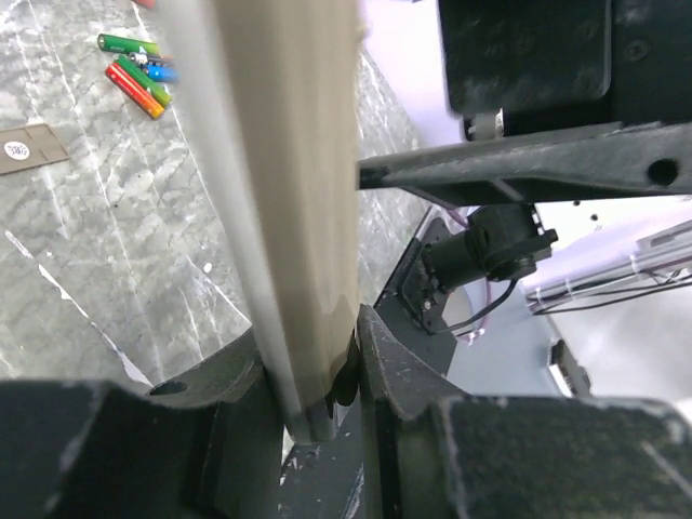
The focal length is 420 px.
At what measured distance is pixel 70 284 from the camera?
0.230 m

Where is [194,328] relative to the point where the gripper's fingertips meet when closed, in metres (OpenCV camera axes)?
(-0.092, 0.025, 0.126)

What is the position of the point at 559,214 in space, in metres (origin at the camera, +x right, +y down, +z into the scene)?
(0.218, -0.048, 0.427)

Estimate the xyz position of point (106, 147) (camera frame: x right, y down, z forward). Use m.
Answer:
(-0.156, -0.075, 0.276)

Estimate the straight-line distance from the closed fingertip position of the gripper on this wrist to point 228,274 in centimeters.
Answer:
18.1

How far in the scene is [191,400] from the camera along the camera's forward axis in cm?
6.7

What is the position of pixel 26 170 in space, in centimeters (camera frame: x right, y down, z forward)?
(-17.8, -5.2, 23.4)

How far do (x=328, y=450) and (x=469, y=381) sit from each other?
0.264m

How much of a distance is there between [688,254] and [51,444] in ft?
2.750

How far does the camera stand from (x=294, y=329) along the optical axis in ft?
0.244

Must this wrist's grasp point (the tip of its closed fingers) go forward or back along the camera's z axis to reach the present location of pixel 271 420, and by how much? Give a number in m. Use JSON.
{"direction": "back", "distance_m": 0.054}

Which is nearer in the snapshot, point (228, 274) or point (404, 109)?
point (228, 274)

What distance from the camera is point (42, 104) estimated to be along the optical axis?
0.835ft

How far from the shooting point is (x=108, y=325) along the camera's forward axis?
0.237 metres

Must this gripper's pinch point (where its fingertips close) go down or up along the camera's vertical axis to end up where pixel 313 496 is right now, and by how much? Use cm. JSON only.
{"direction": "down", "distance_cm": 14.5}

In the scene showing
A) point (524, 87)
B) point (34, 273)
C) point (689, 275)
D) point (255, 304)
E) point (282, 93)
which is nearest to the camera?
point (282, 93)

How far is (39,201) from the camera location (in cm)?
23.4

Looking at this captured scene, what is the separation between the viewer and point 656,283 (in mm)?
693

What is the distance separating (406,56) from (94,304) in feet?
2.054

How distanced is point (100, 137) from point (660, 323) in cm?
100.6

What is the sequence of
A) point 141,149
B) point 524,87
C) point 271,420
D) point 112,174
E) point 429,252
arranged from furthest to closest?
point 429,252
point 141,149
point 112,174
point 524,87
point 271,420

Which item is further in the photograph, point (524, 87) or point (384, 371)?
point (524, 87)

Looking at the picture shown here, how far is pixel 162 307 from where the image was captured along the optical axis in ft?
0.868

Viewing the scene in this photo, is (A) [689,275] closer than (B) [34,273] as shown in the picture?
No

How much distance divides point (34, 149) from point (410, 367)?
0.258 meters

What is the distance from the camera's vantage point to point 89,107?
10.90 inches

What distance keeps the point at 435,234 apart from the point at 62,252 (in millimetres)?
447
